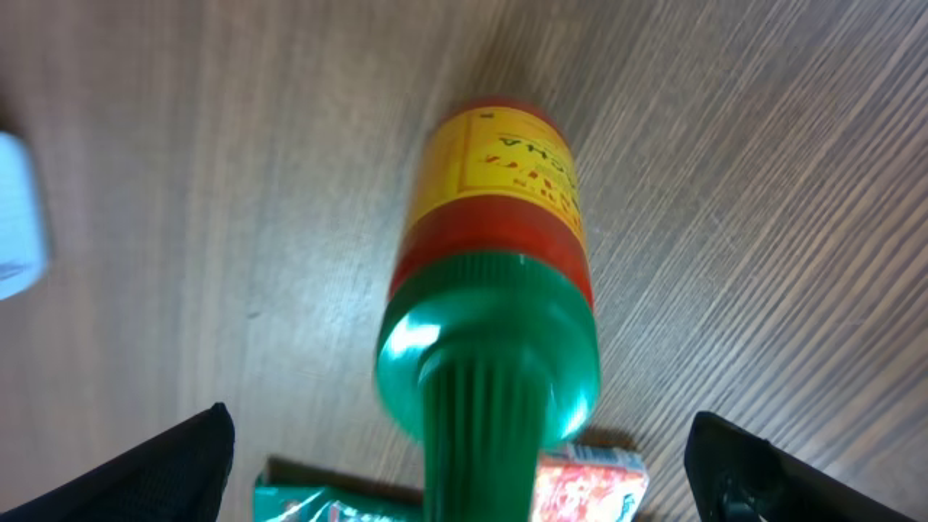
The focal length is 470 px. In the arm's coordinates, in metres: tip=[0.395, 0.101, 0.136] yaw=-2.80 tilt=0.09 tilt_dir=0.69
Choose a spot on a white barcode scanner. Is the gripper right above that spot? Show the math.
White barcode scanner: at (23, 254)
Spot straight below the gripper: (486, 197)
Gap right in the picture ~ -0.242 m
Gap up in the picture ~ -0.032 m
Picture right, in the arm's axes = (cos(yaw), sin(yaw)) = (cos(-2.80), sin(-2.80)) = (-0.942, -0.335)
Picture up, in the arm's axes = (-sin(yaw), cos(yaw)) = (0.335, -0.942)
Move = gap right * picture right + gap up * picture up = -0.242 * (-0.942, -0.335) + (-0.032) * (0.335, -0.942) = (0.217, 0.111) m
Target = tip + move = (0.395, 0.101) + (0.217, 0.111) = (0.612, 0.212) m
Distance to move = sqrt(0.217**2 + 0.111**2) = 0.244 m
Lined up (within 0.02 m)? 0.244 >= 0.02, so no
